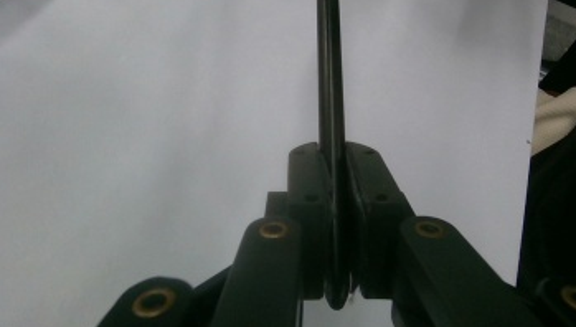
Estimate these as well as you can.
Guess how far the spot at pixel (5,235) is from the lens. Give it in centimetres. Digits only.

13.8

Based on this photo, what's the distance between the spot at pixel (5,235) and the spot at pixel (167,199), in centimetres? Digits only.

5.9

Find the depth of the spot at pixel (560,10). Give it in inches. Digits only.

54.1

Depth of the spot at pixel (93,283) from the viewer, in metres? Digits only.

0.137

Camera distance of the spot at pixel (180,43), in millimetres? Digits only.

189

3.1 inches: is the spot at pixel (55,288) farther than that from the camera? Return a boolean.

true

